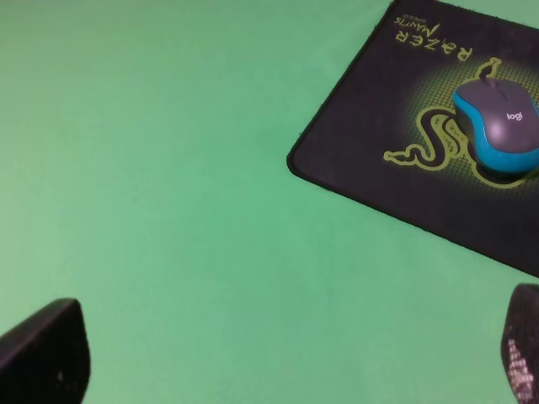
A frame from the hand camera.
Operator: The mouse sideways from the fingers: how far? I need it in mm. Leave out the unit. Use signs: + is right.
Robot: +170
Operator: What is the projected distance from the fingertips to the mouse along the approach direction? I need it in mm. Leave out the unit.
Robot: 288
